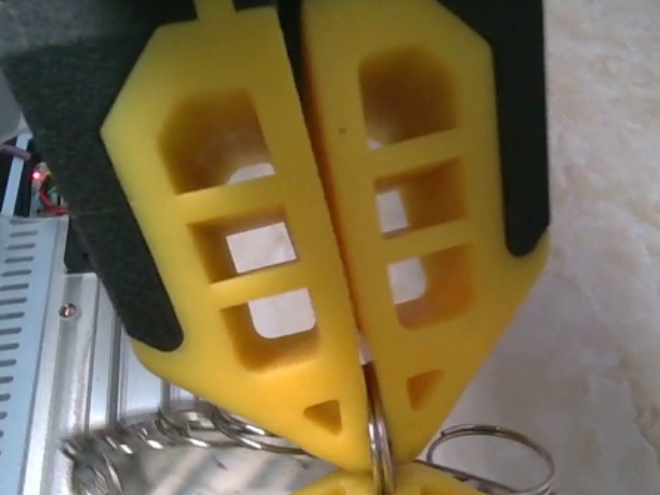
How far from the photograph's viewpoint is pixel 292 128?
62mm

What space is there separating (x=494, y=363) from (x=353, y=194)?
328mm

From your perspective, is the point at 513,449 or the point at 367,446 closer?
the point at 367,446

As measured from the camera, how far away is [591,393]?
356 millimetres

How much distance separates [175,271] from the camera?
0.217 ft

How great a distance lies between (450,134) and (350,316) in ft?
0.080

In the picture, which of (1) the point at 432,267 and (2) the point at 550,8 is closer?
(1) the point at 432,267

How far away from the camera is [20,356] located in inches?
14.09

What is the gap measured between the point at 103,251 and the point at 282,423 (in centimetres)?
3.1

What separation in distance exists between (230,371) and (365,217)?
2.5 centimetres

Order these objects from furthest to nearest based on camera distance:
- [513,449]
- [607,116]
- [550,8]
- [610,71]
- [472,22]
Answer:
[550,8] → [610,71] → [607,116] → [513,449] → [472,22]

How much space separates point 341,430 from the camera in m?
0.078

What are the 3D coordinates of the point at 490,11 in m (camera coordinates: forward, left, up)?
(0.060, -0.017, 0.025)

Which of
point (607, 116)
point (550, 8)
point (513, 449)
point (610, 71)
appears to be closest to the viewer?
point (513, 449)

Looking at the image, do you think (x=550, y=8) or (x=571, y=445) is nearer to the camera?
(x=571, y=445)

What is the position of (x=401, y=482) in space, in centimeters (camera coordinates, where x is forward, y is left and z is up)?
(8.1, -1.0, -3.4)

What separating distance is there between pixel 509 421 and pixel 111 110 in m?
0.333

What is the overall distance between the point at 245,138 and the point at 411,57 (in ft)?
0.073

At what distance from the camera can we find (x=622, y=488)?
0.319m

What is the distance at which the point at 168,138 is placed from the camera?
63mm

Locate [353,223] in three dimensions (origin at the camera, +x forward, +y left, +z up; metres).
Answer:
(0.067, -0.003, 0.003)

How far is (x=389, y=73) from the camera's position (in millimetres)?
67

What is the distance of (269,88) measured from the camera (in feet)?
0.199
